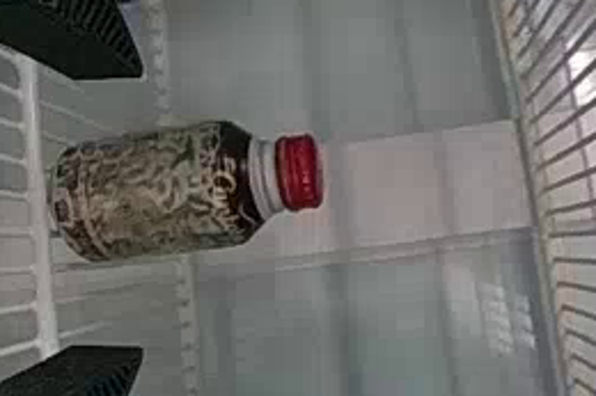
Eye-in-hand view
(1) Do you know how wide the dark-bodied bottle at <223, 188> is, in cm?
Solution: 6.0 cm.
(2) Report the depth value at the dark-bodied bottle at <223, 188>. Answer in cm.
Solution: 22.9 cm.
